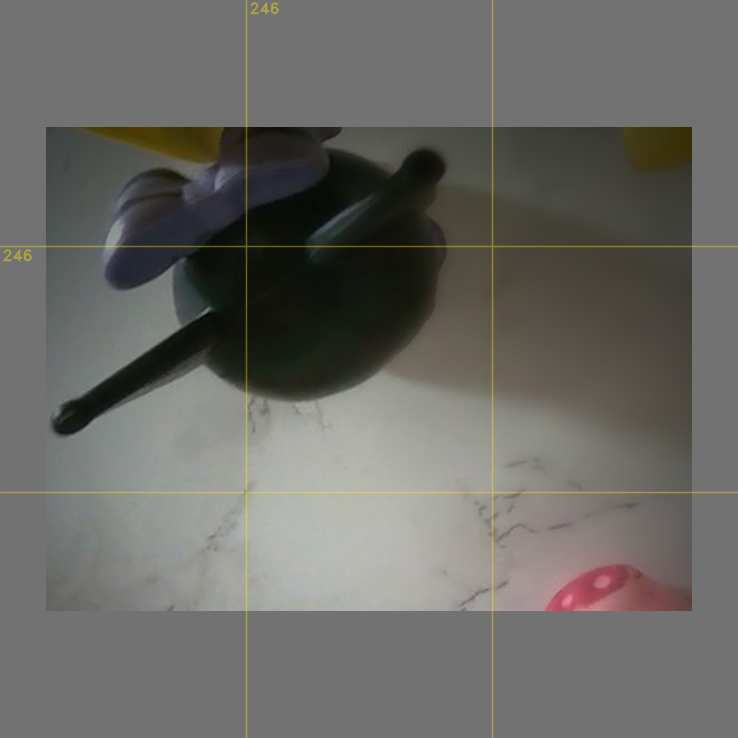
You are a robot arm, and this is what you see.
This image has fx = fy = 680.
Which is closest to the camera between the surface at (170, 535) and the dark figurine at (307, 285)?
The dark figurine at (307, 285)

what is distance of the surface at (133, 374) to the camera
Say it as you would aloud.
Eight centimetres

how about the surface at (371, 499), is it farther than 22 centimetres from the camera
No

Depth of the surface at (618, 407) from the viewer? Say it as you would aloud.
Twelve centimetres

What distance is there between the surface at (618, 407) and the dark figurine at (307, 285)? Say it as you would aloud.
Six centimetres

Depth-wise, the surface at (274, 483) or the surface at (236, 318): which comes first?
The surface at (236, 318)

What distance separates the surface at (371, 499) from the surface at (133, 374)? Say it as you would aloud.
Six centimetres

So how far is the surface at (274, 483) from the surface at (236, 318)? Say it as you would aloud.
Six centimetres

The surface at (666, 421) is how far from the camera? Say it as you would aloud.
Eleven centimetres

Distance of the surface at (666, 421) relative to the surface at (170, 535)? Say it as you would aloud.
Ten centimetres

